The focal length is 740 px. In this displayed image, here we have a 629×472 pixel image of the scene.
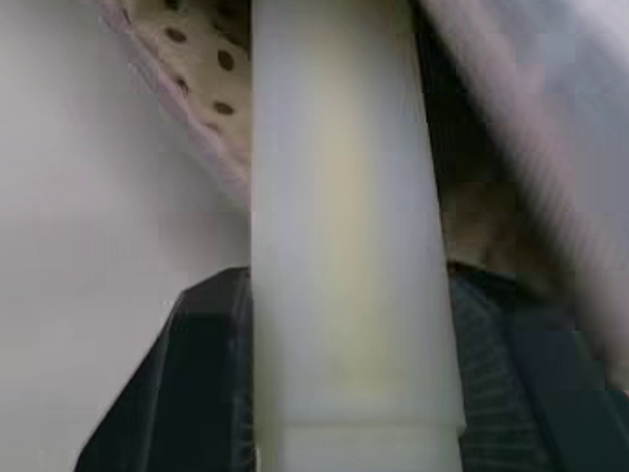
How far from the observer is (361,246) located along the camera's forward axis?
0.089 metres

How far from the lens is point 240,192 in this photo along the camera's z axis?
107 millimetres

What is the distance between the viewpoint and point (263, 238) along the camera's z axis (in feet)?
0.296

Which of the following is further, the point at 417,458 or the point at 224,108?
the point at 224,108

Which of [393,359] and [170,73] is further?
[170,73]

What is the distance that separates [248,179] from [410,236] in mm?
29

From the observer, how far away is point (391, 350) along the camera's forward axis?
0.083 m

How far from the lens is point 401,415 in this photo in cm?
7.9

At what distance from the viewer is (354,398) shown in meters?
0.080

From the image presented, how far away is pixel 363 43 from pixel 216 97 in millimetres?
25

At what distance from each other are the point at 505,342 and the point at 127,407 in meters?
0.036

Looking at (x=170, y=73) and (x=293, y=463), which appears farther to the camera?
(x=170, y=73)

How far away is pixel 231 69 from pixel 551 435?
7.5 centimetres

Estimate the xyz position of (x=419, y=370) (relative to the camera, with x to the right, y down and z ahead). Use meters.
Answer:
(0.011, 0.015, 0.081)

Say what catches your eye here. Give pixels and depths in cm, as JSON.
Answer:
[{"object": "pale-yellow highlighter", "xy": [350, 262], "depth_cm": 8.8}]

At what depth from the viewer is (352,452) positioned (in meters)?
0.078

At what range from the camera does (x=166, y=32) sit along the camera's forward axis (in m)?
0.115

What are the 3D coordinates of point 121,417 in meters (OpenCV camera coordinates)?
(-0.017, 0.016, 0.065)
